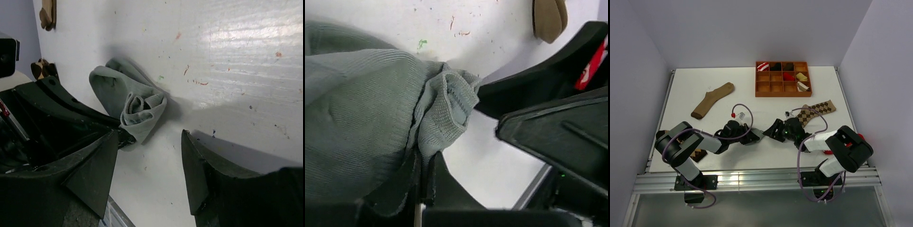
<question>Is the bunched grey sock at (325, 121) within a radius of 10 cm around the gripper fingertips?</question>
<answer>Yes.</answer>
